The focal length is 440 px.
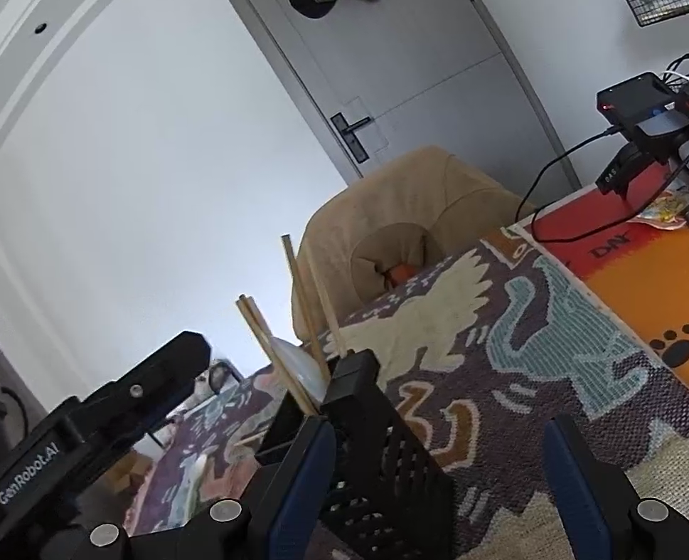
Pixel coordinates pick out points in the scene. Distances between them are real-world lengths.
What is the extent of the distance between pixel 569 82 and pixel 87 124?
6.868ft

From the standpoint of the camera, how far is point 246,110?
5.699 ft

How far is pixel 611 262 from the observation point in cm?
36.8

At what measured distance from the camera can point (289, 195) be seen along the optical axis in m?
1.84

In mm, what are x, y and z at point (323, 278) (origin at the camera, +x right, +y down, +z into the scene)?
(-43, -3, 917)

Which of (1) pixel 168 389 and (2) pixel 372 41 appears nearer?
(1) pixel 168 389

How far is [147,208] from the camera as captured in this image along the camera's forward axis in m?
1.92

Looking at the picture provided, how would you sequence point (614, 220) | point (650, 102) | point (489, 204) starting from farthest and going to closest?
point (489, 204) > point (614, 220) > point (650, 102)

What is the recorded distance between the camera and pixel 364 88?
1663 millimetres

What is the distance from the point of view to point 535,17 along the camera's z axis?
1.11 metres

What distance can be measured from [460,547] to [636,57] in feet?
3.33

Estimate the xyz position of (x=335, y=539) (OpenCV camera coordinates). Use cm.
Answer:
(-1.5, 19.0, 28.6)

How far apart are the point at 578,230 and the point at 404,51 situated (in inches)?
55.94

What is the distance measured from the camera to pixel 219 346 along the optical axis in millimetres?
2125

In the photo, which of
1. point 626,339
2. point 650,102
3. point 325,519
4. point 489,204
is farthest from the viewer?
point 489,204

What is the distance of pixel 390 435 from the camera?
22.4cm

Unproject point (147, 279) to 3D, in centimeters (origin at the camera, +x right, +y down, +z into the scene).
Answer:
(-99.2, -1.9, 203.8)

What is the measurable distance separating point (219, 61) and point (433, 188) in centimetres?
139.2

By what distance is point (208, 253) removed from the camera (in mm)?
1964

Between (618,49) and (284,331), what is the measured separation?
1.76 m

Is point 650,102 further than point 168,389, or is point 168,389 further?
point 650,102

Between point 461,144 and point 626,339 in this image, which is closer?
point 626,339

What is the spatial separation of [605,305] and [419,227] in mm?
513
